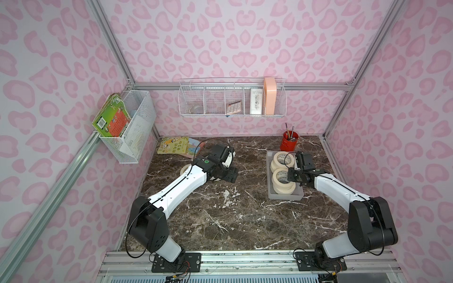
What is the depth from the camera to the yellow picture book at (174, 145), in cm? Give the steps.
True size ≈ 20.2 cm
Opposite edges: (159, 145), (188, 145)
Apparent size = 188 − 159 = 29 px
Focal length ≈ 180 px
Distance from the camera = focal length × true size / apparent size = 180 × 20.2 / 29 = 125.4 cm
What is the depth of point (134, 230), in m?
0.460
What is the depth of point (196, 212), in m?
0.899
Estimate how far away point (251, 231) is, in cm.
83.7
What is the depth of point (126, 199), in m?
0.942
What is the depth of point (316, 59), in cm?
88.4
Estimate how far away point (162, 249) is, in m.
0.545
